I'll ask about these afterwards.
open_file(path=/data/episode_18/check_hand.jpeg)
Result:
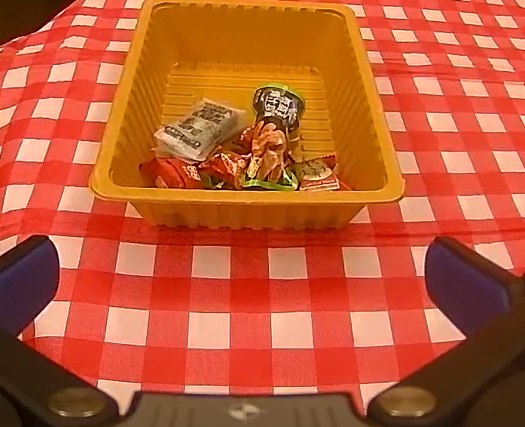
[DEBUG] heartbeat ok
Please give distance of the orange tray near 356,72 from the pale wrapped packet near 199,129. Measured in 3D, the distance from the orange tray near 356,72 to the pale wrapped packet near 199,129 is 14.8 cm.
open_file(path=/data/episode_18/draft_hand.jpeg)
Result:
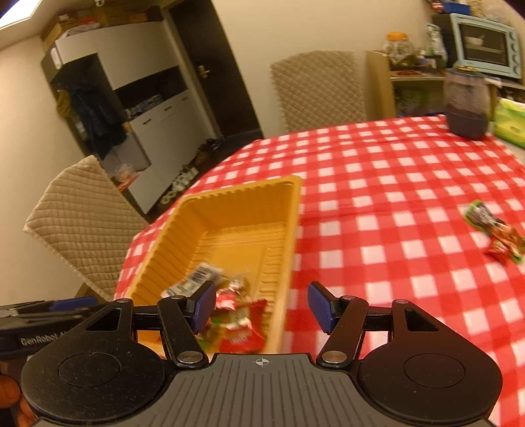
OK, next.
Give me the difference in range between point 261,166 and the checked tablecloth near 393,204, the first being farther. From the viewpoint, point 261,166 is farther than the checked tablecloth near 393,204 by approximately 22.2 cm.
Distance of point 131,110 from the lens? The photo places point 131,110 at a depth of 203.5 cm.
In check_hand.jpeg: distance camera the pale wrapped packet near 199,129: The range from the camera to the pale wrapped packet near 199,129 is 46.0 cm.
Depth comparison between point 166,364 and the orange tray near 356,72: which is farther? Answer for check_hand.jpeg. From the camera's viewpoint, the farther of point 166,364 and the orange tray near 356,72 is the orange tray near 356,72.
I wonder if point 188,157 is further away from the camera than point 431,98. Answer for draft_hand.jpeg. Yes
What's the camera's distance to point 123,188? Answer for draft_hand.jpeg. The depth of point 123,188 is 193.9 cm.
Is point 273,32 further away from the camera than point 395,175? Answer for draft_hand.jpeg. Yes
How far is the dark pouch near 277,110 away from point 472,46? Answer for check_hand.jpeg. Measured point to point, the dark pouch near 277,110 and point 472,46 are 31.1 cm apart.
